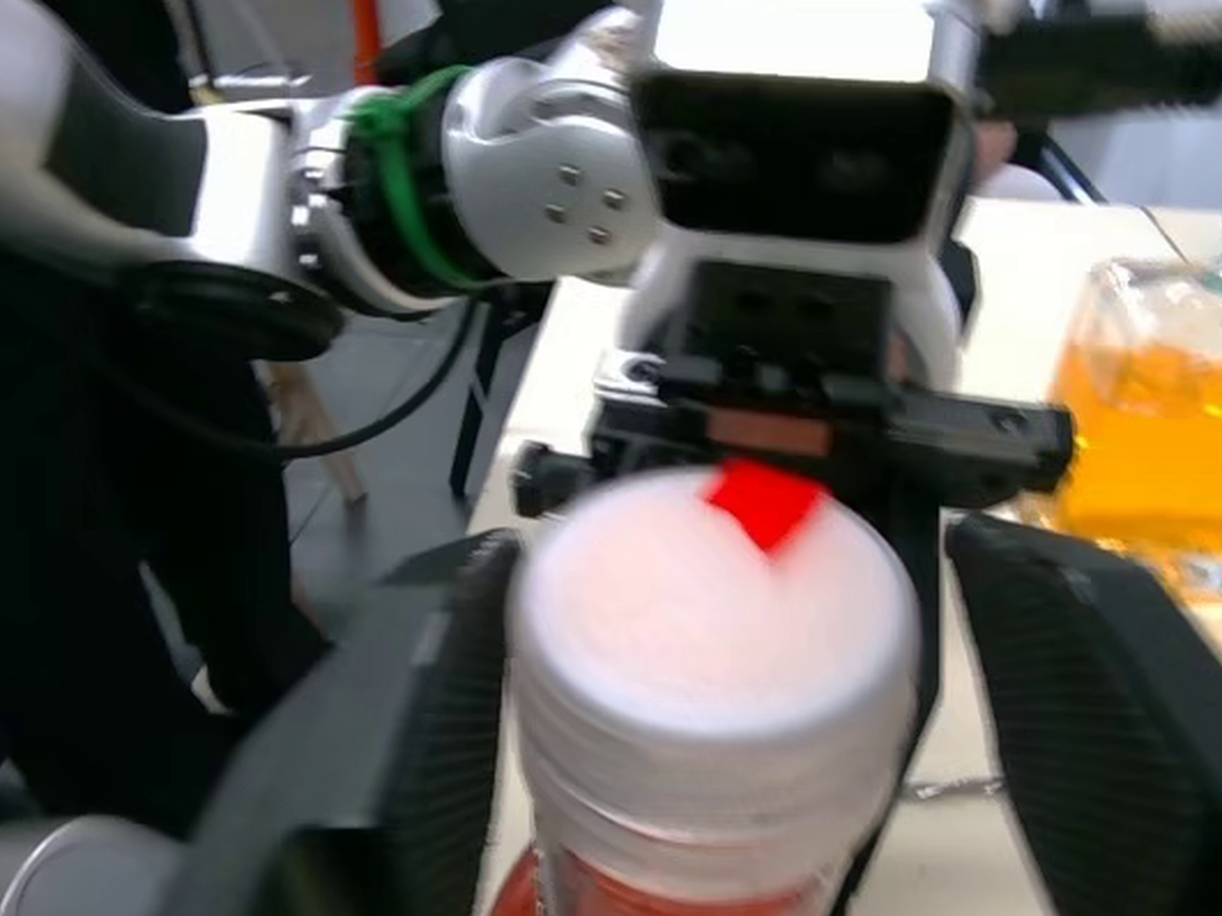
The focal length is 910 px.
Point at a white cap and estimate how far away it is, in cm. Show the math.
Position in the image: (719, 689)
Edge pixels: (516, 684), (914, 684)
Size in pixels = 914 - 516 = 398 px
Real size ≈ 3.3 cm
Distance = focal length × real size / size in pixels = 910 × 3.3 / 398 = 7.5 cm
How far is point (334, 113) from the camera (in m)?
0.258
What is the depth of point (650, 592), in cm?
7.8
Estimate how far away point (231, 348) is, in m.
0.288
